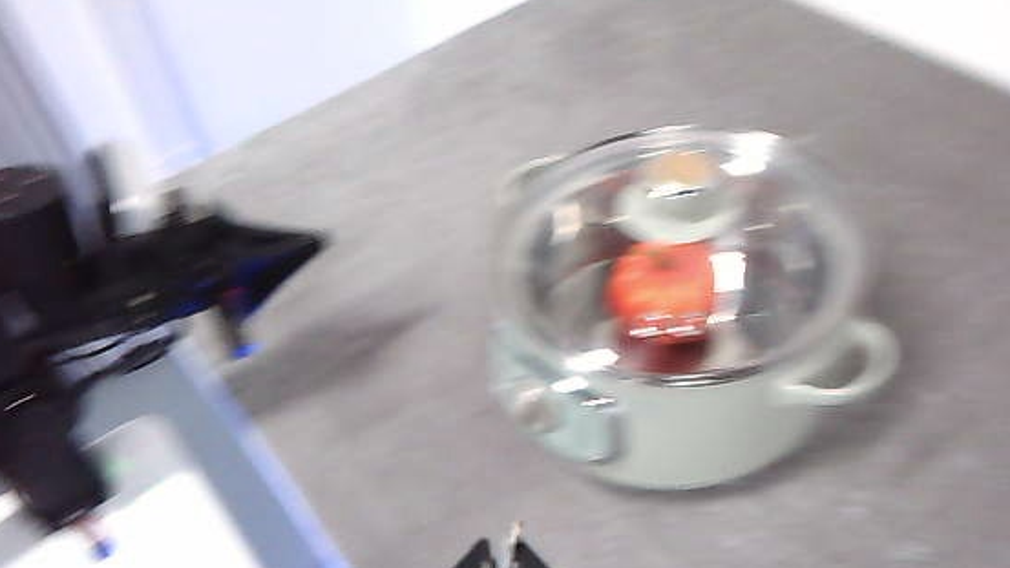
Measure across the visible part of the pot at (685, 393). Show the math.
True span ≈ 26.9 cm
Edges: (629, 132), (729, 484)
Span in pixels = √((729 - 629)² + (484 - 132)²) = 366 px
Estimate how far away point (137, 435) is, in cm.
67.3
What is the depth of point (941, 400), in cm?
61.2
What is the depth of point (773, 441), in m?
0.536
